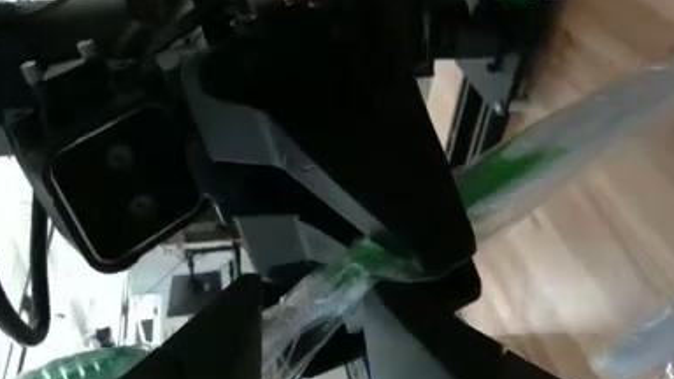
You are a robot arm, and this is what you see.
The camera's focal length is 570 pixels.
Looking at this photo, what's the depth of point (234, 83)? Reply in plain English.
=> The distance between the camera and point (234, 83) comes out to 13.8 cm.
Looking at this photo, what's the depth of point (587, 225)? Reply in plain English.
=> The distance between the camera and point (587, 225) comes out to 46.8 cm.
Looking at this photo, what's the depth of point (371, 28)? Reply in plain English.
=> The distance between the camera and point (371, 28) comes out to 14.6 cm.
Looking at this photo, what's the depth of point (188, 362)? Reply in plain English.
=> The distance between the camera and point (188, 362) comes out to 6.7 cm.
Looking at this photo, what's the depth of point (443, 30)? Reply in plain English.
=> The distance between the camera and point (443, 30) comes out to 50.9 cm.
Looking at this photo, what's the depth of point (595, 14)? Reply in plain English.
=> The distance between the camera and point (595, 14) comes out to 43.8 cm.
